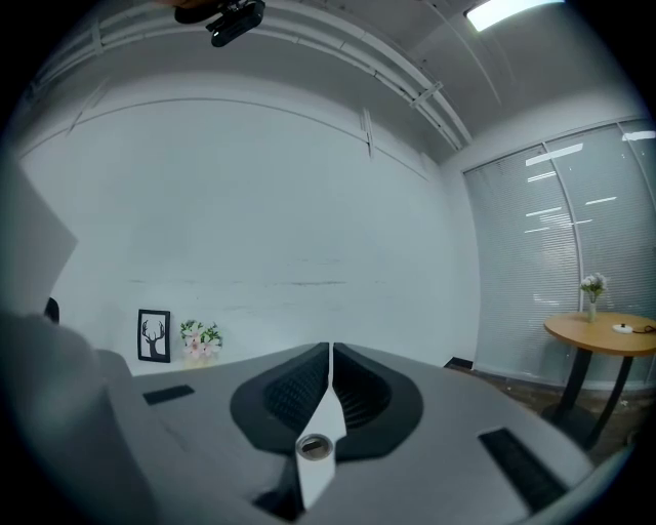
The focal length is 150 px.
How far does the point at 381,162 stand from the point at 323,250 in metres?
0.953

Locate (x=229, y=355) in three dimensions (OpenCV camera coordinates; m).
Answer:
(-0.434, 0.385, 0.546)

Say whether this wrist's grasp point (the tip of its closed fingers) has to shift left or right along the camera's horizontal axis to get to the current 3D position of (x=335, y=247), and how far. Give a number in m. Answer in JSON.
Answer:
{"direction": "right", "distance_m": 0.040}

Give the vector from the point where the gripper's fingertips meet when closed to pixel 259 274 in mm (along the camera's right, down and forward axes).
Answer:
(-300, -17, 541)

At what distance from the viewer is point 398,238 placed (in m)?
1.080

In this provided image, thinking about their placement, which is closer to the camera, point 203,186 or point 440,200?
point 203,186

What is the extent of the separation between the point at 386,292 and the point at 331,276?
423mm

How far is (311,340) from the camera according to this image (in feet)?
2.368

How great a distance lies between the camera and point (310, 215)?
77.9 centimetres

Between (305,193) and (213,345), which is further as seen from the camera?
(305,193)

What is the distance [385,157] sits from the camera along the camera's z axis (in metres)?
1.141

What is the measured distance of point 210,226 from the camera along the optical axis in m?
0.564

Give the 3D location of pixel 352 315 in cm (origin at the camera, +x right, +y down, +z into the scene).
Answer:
(12.6, 27.6, 84.3)

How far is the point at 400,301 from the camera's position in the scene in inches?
40.76

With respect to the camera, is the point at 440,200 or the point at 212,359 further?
the point at 440,200

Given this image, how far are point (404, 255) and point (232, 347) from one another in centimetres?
119.6

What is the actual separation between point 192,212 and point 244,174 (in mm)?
303

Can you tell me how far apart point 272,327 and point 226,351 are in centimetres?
23.1

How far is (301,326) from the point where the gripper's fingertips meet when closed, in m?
0.660

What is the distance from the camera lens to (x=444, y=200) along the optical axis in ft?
5.308

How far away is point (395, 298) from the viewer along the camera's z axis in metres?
1.013

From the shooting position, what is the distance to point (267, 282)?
0.659 metres

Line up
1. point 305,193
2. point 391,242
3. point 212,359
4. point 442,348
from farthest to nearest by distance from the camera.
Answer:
1. point 442,348
2. point 391,242
3. point 305,193
4. point 212,359

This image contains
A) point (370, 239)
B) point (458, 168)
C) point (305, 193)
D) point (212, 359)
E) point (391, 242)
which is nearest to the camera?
point (212, 359)

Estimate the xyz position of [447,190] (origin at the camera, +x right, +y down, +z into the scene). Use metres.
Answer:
(1.586, -1.025, 1.668)

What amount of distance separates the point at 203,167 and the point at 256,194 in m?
0.311

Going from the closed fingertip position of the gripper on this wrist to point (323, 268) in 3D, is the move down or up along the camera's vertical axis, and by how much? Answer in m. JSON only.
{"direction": "up", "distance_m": 0.043}
